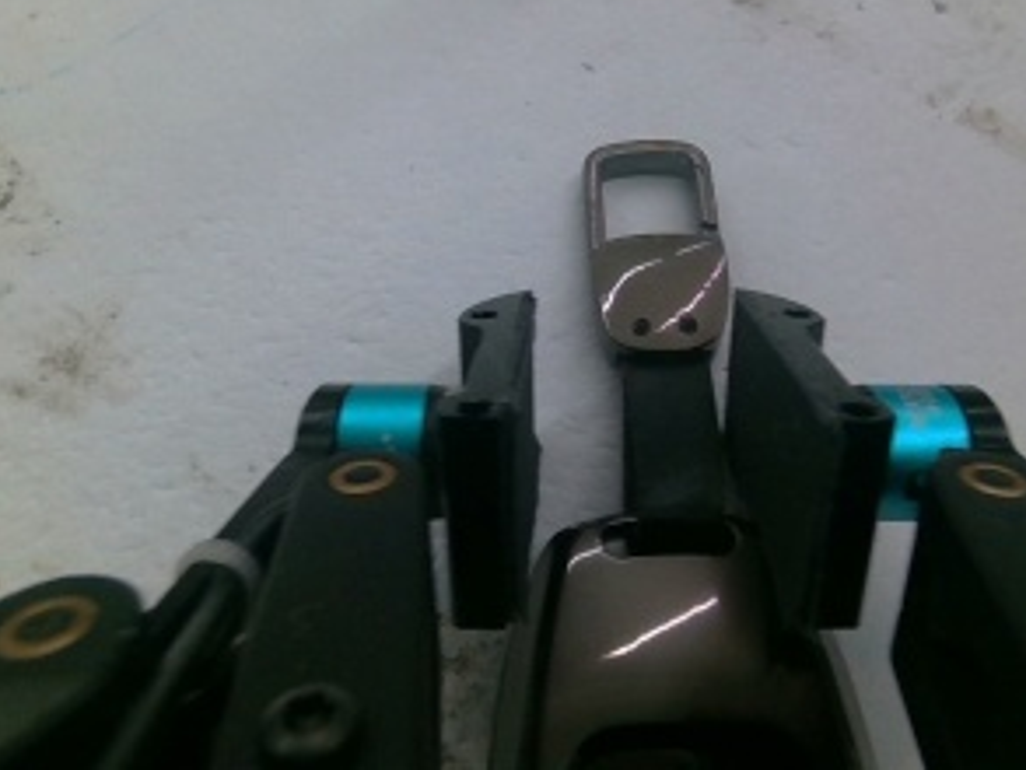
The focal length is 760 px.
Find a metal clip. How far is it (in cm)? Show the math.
Position in the image: (663, 288)
Opposite edges: (594, 251), (719, 239)
Size in pixels = √((719 − 594)² + (251 − 239)²) = 126 px
Real size ≈ 1.9 cm
Distance from the camera = focal length × real size ÷ size in pixels = 760 × 1.9 ÷ 126 = 11.5 cm
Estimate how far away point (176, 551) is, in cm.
10.5
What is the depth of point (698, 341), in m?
0.10
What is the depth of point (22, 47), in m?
0.15
